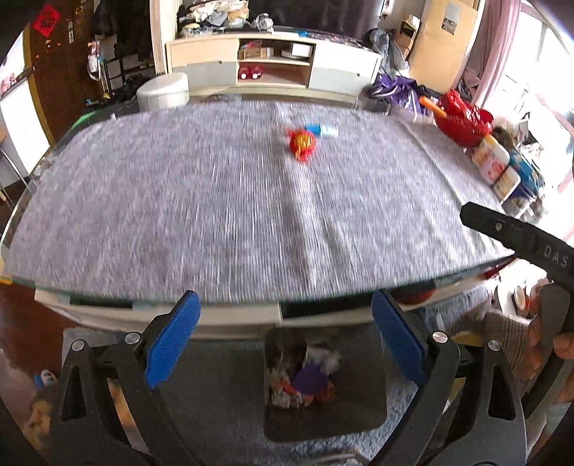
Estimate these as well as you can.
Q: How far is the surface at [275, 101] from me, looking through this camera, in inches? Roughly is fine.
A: Depth: 16 in.
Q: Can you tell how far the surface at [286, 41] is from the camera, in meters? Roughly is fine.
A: Around 1.12 m.
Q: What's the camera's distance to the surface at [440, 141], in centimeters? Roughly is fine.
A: The depth is 44 cm.
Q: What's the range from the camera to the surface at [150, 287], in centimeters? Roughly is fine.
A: About 17 cm from the camera.
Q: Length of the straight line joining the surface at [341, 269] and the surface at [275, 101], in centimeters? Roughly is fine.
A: Just about 37 cm.
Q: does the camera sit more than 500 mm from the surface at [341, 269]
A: No
